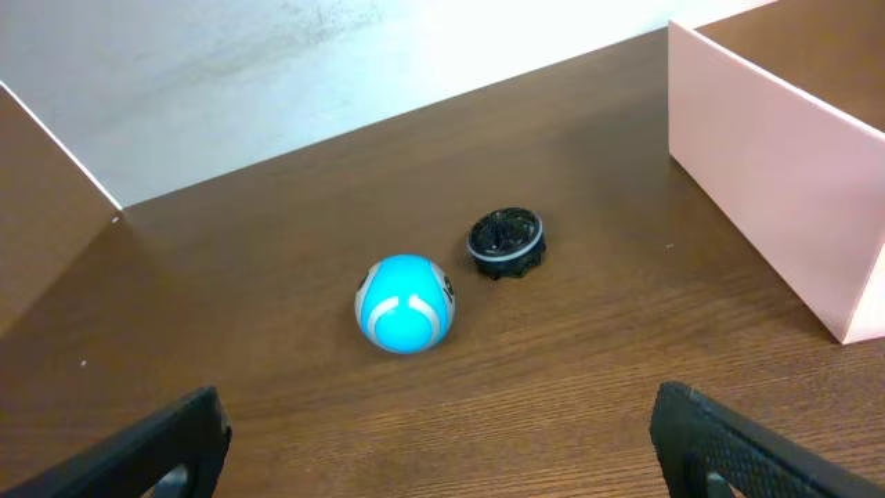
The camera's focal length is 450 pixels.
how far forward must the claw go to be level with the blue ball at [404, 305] 14.0 centimetres or so.
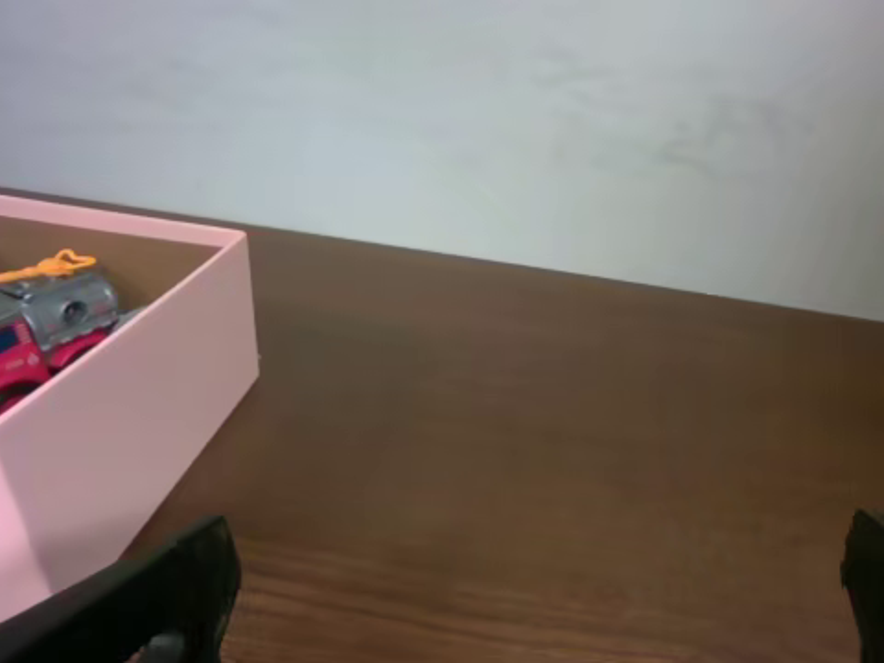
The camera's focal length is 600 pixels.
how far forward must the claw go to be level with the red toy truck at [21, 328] 20.4 centimetres or so.
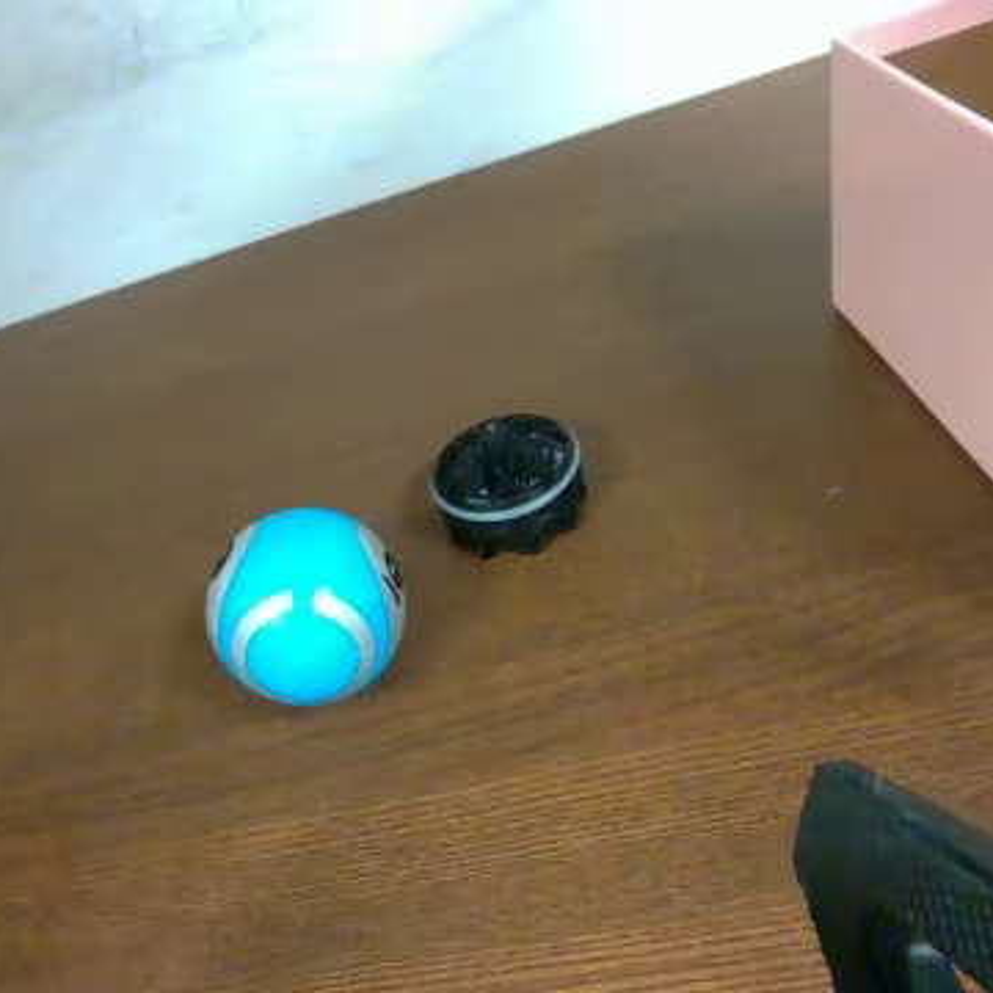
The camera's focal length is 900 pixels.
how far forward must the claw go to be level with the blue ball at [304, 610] 14.0 centimetres or so.
